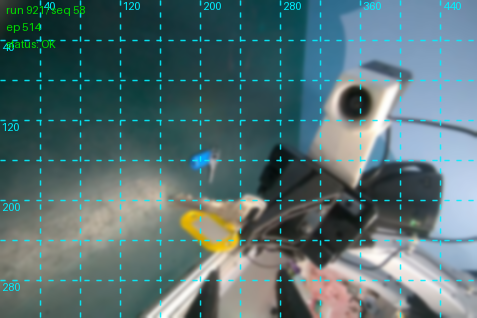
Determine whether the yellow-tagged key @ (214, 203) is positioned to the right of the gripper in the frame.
No
